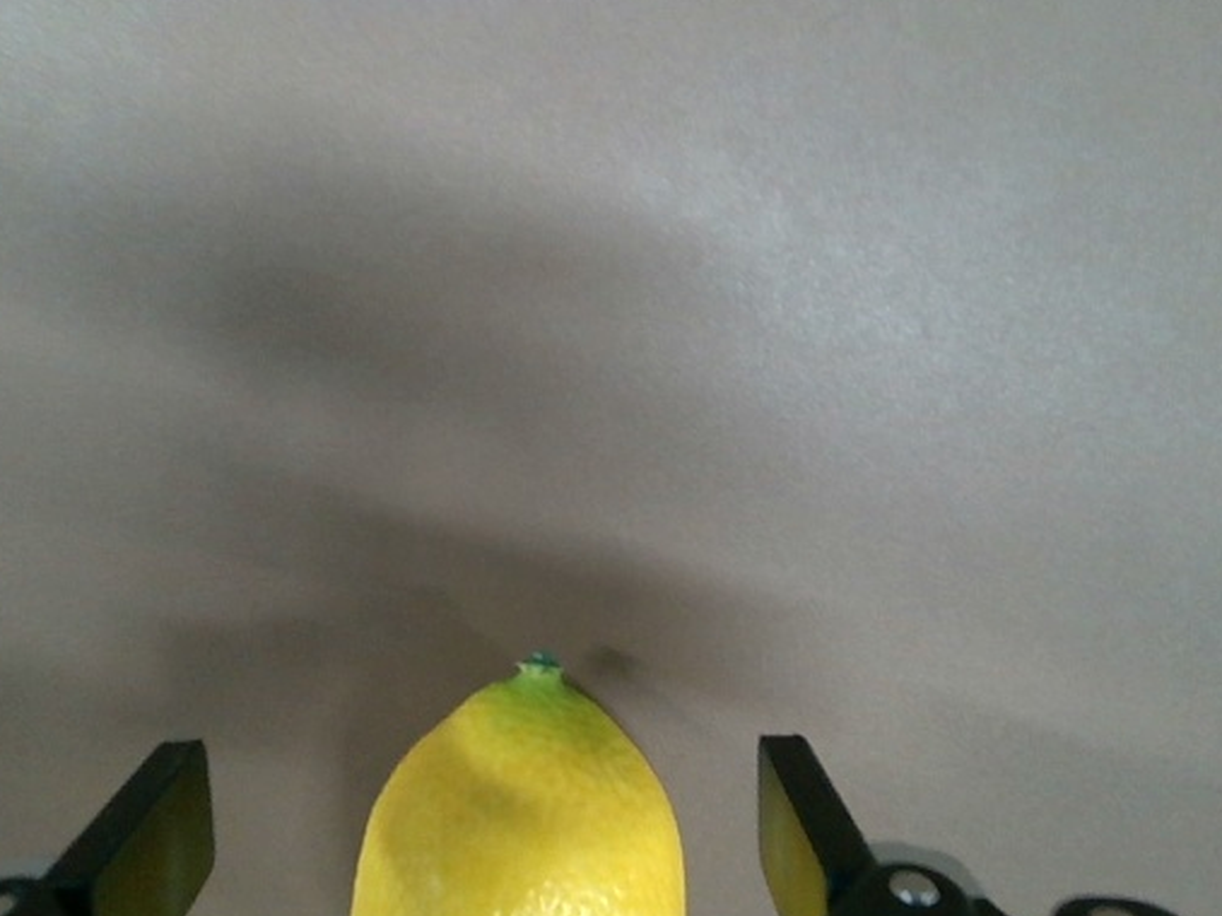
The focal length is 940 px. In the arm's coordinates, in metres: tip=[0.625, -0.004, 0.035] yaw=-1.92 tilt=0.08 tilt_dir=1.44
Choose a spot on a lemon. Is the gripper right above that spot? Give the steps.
Lemon: pixel (521, 832)
Going straight down, the gripper lands at: (487, 750)
Gap right in the image ≈ 0.008 m
Gap up in the image ≈ -0.001 m
Image right, in the arm's axes = (cos(yaw), sin(yaw)) = (cos(-1.92), sin(-1.92)) = (-0.342, -0.940)
Image up, in the arm's axes = (-sin(yaw), cos(yaw)) = (0.940, -0.342)
Move = gap right × image right + gap up × image up = 0.008 × (-0.342, -0.940) + (-0.001) × (0.940, -0.342) = (-0.004, -0.007) m
Target = tip + move = (0.625, -0.004) + (-0.004, -0.007) = (0.621, -0.011) m
Distance to move = √((-0.004)² + (-0.007)²) = 0.008 m
Lined up (within 0.02 m)? 0.008 < 0.02, so yes
